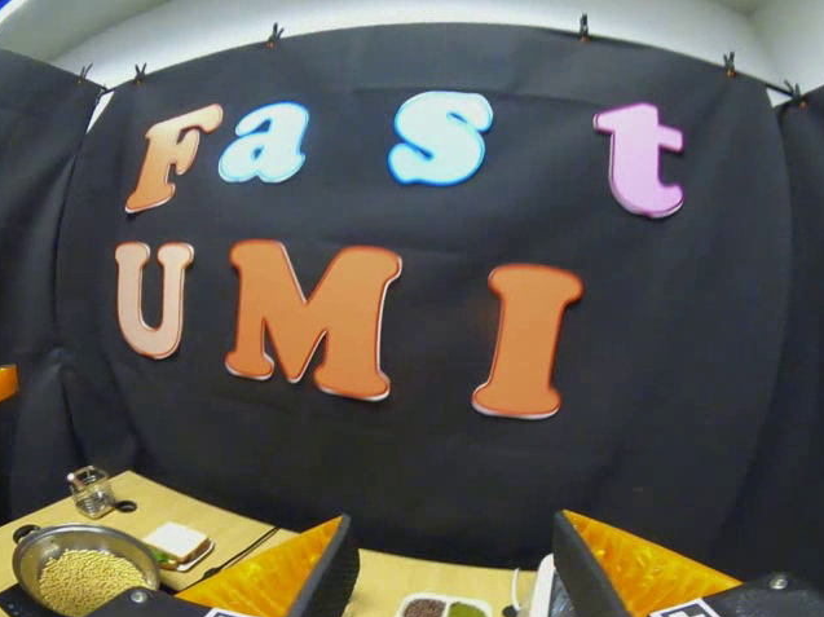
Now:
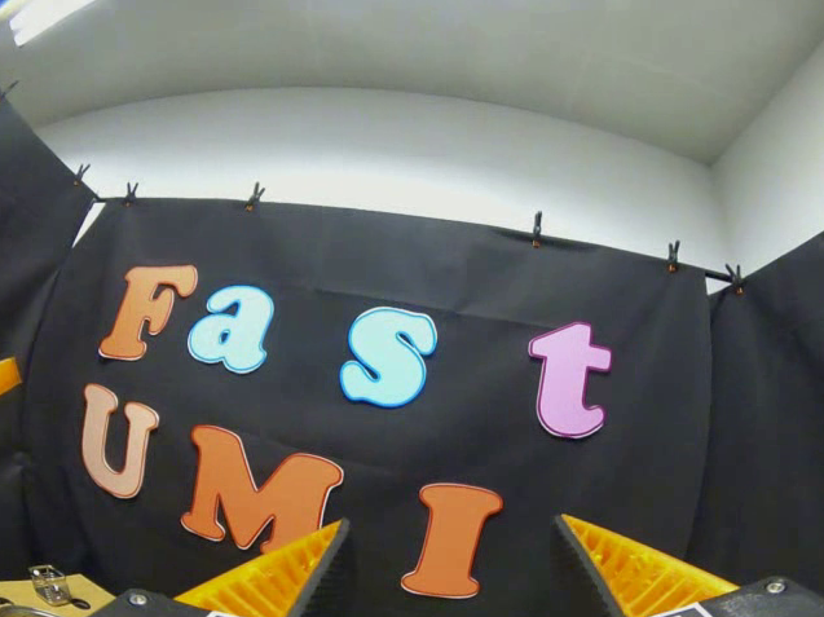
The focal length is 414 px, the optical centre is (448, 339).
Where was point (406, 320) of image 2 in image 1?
[457, 100]
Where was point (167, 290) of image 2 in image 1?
[191, 132]
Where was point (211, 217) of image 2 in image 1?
[230, 63]
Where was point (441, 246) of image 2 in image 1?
[485, 36]
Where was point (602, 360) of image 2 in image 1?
[673, 140]
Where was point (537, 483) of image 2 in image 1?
[617, 266]
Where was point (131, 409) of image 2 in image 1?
[164, 252]
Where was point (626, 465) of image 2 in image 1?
[710, 255]
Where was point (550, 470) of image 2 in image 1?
[630, 252]
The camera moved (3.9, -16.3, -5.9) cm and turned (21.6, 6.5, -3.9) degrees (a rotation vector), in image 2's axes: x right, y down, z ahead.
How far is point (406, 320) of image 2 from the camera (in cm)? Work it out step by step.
Same point in image 1: (457, 100)
Lens distortion: too large to triangulate
Depth by eye ≈ 76.9 cm
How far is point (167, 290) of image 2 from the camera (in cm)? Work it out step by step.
Same point in image 1: (191, 132)
Lens distortion: too large to triangulate
Depth by eye ≈ 83.4 cm
